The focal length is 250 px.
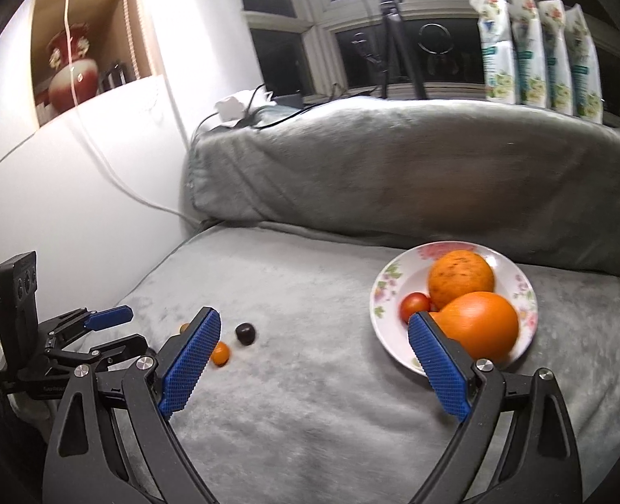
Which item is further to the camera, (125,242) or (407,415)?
(125,242)

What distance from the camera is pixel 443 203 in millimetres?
265

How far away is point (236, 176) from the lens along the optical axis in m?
0.451

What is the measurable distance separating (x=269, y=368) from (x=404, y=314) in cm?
14.7

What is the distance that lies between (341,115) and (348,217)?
0.144m

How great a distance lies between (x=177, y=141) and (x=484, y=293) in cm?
60.1

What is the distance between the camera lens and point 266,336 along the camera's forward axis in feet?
0.901

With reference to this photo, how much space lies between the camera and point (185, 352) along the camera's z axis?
7.8 centimetres

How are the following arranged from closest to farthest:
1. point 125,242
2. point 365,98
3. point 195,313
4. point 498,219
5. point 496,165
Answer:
point 496,165
point 498,219
point 365,98
point 195,313
point 125,242

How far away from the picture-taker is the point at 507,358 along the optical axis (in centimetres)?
14.4

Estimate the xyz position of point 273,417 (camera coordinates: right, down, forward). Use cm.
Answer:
(-3.3, 14.9, 18.8)

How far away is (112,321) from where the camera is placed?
0.659 ft

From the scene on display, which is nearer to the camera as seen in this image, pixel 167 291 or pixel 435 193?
pixel 435 193

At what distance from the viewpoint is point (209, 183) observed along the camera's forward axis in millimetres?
483

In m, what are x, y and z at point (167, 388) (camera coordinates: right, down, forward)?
(-0.046, 0.044, 0.062)

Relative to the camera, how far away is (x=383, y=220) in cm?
32.2

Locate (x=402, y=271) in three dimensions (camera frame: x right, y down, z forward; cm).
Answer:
(10.6, 2.3, 27.3)

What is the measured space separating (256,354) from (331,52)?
1135 mm

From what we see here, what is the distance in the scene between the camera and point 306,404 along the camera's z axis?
0.195m

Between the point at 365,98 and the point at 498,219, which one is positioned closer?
the point at 498,219

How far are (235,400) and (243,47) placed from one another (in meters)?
0.803

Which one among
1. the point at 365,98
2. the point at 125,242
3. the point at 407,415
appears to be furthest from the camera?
the point at 125,242

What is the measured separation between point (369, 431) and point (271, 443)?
83 mm
